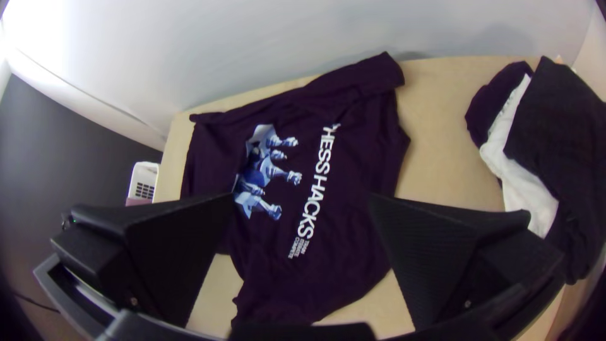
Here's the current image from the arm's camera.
1. What's the depth of the shirt @ (359, 158) in this frame?
0.355 m
2. Depth reading at the spot at pixel (394, 68)?
0.358 m
3. the spot at pixel (384, 218) further from lens than the spot at pixel (136, 152)
No
4. What depth would a depth sensor at the camera report for the spot at pixel (226, 15)?
0.371 m
5. Of the two, the spot at pixel (350, 89) and the spot at pixel (158, 128), which is closest to the camera?
The spot at pixel (350, 89)
6. Where along the depth axis is the spot at pixel (264, 105), counting from the camera?
0.499 m
7. What's the 3D distance the shirt @ (359, 158) to the spot at pixel (136, 152)?
1.733 m
